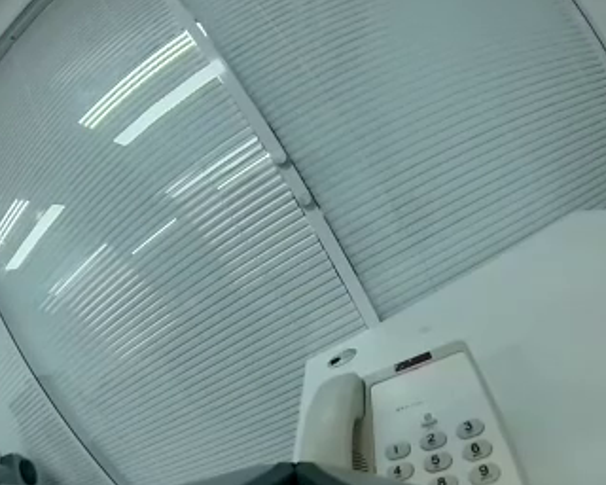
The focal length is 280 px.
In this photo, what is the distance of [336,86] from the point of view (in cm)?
67.4

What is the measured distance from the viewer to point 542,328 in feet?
0.99

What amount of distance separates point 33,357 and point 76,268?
16.56 inches

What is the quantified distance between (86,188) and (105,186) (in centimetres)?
6.9

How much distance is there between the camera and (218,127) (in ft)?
2.25

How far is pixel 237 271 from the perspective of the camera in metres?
0.68

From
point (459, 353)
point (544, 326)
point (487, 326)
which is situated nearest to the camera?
point (459, 353)

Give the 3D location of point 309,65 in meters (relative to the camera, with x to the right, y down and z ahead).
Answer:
(0.018, -0.433, 0.678)

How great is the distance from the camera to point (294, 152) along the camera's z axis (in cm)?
67.5

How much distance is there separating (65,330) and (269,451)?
74.3 cm

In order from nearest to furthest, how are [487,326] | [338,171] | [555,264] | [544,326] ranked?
1. [544,326]
2. [487,326]
3. [555,264]
4. [338,171]

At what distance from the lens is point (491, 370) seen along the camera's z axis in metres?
0.29

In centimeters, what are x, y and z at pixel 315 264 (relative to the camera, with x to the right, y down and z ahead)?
(2.9, 5.0, 67.1)

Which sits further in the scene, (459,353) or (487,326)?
(487,326)

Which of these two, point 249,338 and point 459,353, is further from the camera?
point 249,338

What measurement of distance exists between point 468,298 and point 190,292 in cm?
63.5

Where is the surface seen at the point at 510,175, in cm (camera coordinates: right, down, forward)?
(50.9, -18.9, 64.4)

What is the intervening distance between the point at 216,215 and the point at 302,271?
247 mm

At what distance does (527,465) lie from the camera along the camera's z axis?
0.483 feet

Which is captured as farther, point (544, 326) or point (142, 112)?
point (142, 112)

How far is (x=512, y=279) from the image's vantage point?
48.4 cm

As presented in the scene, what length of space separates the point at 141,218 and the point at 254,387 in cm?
53.5

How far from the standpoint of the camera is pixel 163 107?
693 millimetres
